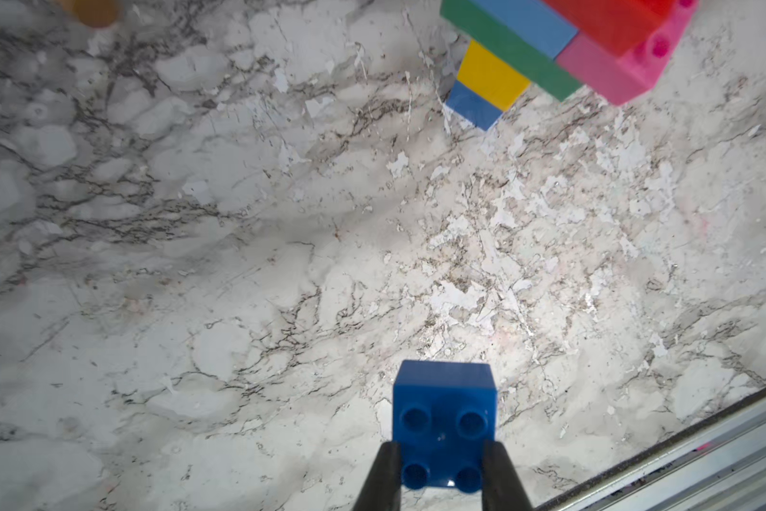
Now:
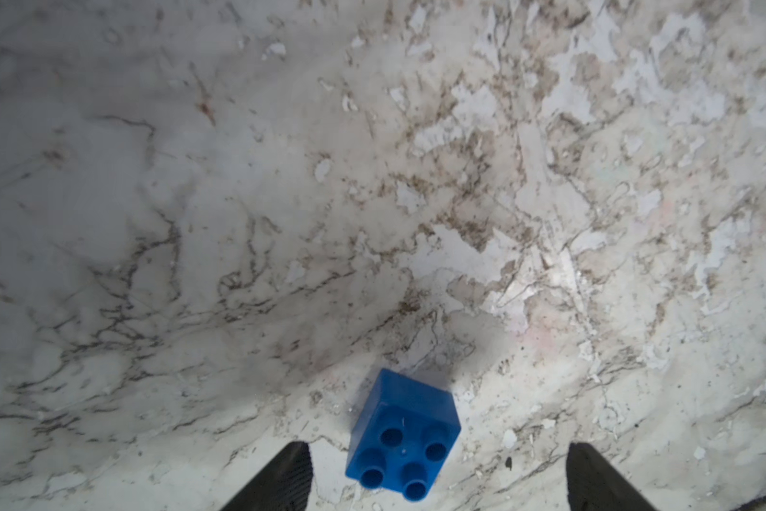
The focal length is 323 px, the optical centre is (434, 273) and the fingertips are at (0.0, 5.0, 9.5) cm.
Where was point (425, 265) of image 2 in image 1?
[437, 301]
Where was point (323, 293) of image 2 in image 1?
[386, 318]
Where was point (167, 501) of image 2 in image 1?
[301, 437]
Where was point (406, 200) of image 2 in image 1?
[426, 269]
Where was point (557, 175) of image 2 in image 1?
[501, 252]
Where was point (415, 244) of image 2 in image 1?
[432, 291]
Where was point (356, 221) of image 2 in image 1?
[403, 281]
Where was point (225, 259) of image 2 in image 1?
[340, 302]
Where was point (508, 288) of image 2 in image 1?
[481, 311]
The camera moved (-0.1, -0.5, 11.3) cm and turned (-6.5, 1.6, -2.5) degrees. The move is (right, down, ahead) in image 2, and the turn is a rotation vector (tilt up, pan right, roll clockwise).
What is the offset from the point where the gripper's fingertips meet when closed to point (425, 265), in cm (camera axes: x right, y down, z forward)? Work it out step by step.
Same point in image 1: (437, 301)
Lens distortion: small
Without the rotation = (437, 301) rotated by (6.5, -1.6, 2.5) degrees = (428, 264)
Shift in x = 428 − 425 = 3 px, too small to triangulate
Estimated depth ≈ 11.7 cm
Right of the camera = (x − centre x) × depth / focal length = (425 − 434) × 11.7 / 323 = -0.3 cm
Down from the camera = (y − centre y) × depth / focal length = (265 − 273) × 11.7 / 323 = -0.3 cm
Offset = (right, down, depth) − fingertips = (-0.3, -0.3, 11.7) − (0.0, 5.0, 9.5) = (-0.3, -5.3, 2.2) cm
Between the fingers? no
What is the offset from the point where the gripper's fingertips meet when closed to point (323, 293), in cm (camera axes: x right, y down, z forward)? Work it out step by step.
Same point in image 1: (386, 318)
Lens distortion: small
Without the rotation = (386, 318) rotated by (6.5, -1.6, 2.5) degrees = (376, 279)
Shift in x = 376 − 323 = 53 px
Pixels from centre = 376 − 434 = -58 px
Depth = (focal length × move right − pixels from centre × move ahead) / shift = (323 × (-0.1) − (-58) × 11.3) / 53 = (-32.3 − (-655.4)) / 53 = 623.1 / 53 = 11.8 cm
Right of the camera = (x − centre x) × depth / focal length = (323 − 434) × 11.8 / 323 = -4.1 cm
Down from the camera = (y − centre y) × depth / focal length = (293 − 273) × 11.8 / 323 = 0.7 cm
Offset = (right, down, depth) − fingertips = (-4.1, 0.7, 11.8) − (0.0, 5.0, 9.5) = (-4.1, -4.3, 2.3) cm
Between the fingers? no
